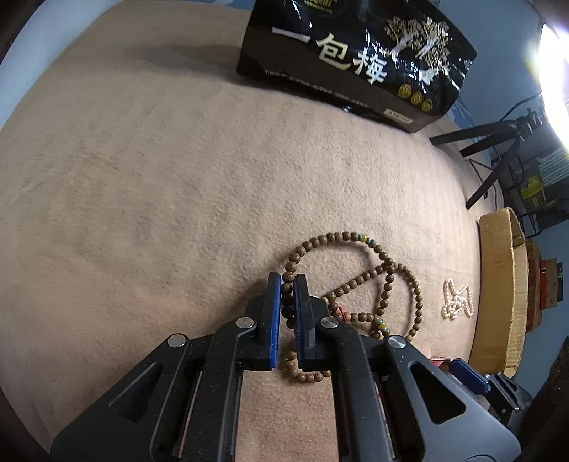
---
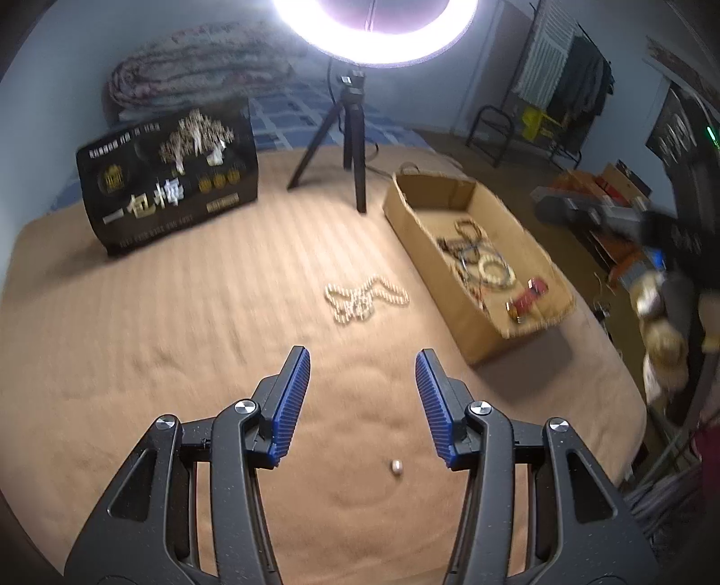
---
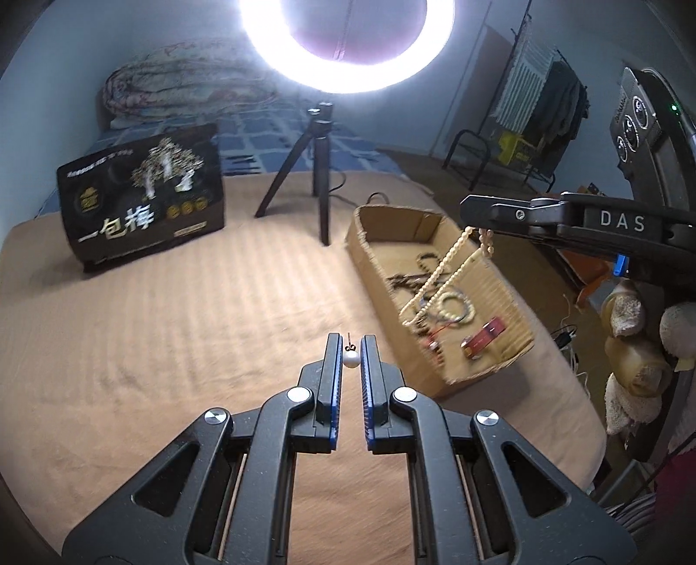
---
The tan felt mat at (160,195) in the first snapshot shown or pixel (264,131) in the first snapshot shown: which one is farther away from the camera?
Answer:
pixel (264,131) in the first snapshot shown
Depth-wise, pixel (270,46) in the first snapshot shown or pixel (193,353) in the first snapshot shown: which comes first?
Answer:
pixel (193,353) in the first snapshot shown
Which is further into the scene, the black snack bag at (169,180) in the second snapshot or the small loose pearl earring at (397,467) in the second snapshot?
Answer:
the black snack bag
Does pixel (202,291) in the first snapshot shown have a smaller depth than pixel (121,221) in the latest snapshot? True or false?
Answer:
true
